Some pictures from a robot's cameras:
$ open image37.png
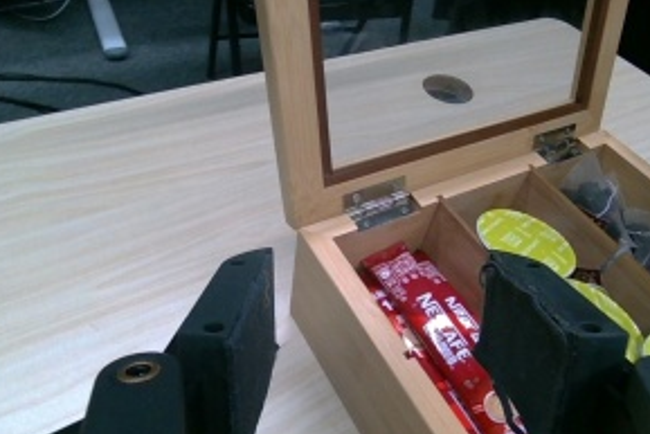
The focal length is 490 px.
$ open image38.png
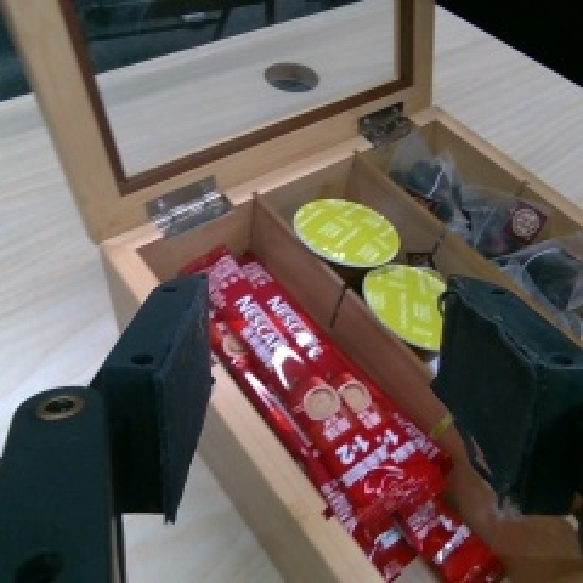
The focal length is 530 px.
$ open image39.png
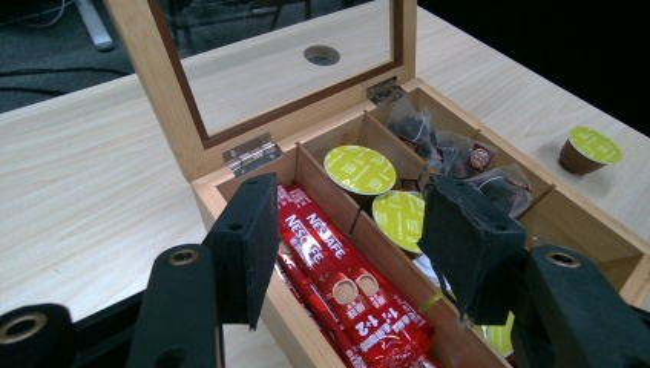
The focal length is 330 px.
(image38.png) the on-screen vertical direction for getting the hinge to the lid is up
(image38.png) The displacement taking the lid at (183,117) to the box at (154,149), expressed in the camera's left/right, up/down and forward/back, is 12 millimetres to the left, 17 millimetres down and 6 millimetres back.
